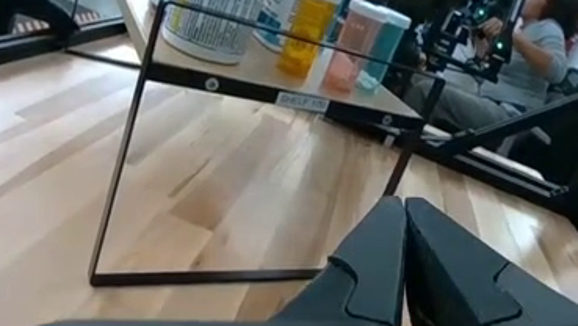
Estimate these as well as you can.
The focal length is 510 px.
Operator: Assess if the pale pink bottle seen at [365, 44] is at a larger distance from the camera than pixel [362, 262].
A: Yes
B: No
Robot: A
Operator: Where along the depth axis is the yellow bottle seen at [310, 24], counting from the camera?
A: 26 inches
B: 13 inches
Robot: B
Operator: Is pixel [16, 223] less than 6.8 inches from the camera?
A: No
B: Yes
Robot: A
